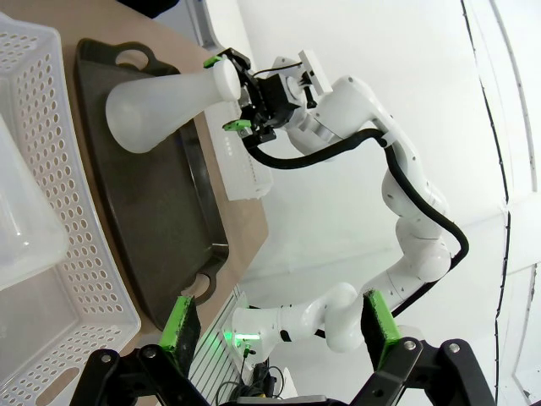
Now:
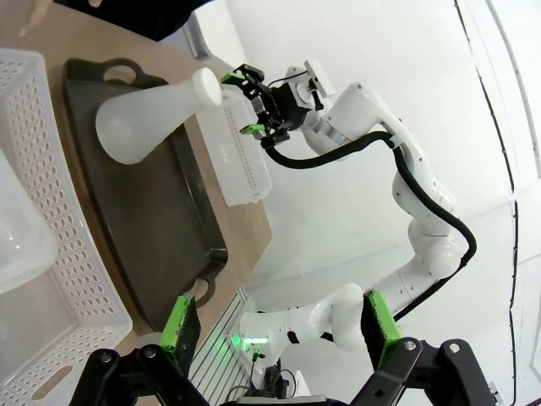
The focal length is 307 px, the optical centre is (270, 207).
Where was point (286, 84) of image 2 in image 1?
moved
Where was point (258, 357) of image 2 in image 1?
[249, 353]
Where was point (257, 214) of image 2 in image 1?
[256, 210]
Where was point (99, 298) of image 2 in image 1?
[106, 295]
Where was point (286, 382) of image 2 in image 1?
[274, 379]
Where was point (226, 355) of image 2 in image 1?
[217, 350]
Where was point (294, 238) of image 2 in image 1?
[287, 235]
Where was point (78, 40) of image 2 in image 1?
[91, 20]
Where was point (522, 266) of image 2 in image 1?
[511, 277]
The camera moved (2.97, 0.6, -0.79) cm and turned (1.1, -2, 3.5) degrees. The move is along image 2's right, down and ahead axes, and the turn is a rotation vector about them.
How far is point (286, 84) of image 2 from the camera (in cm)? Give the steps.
In image 1: it moved, so can't triangulate
Estimated depth ≈ 51.0 cm
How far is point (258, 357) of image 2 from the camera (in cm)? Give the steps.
In image 1: (249, 353)
Lens distortion: too large to triangulate
Estimated depth ≈ 96.9 cm
